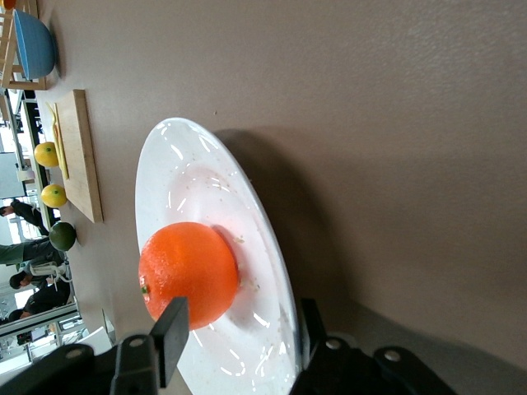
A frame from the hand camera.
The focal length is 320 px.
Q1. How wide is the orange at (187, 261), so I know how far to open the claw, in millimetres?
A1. 63 millimeters.

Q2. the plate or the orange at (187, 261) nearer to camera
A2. The orange.

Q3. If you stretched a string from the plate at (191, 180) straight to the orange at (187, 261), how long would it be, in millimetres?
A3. 65 millimeters.

